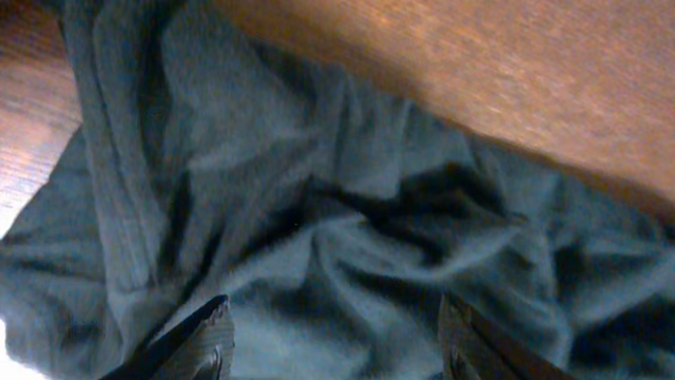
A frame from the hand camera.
The distance from the camera to the surface at (388, 96) is fourteen centimetres.
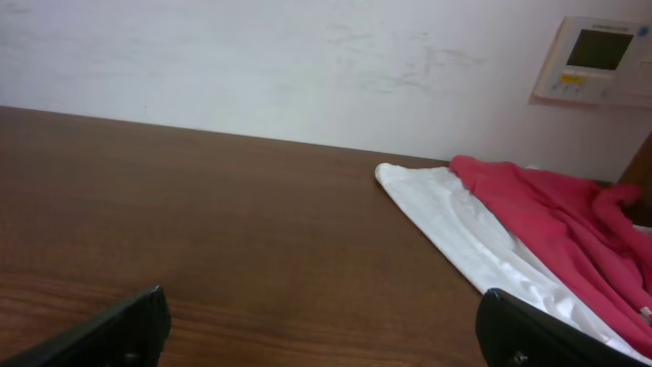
The distance from the camera to the surface at (70, 133) is fifty-six centimetres.
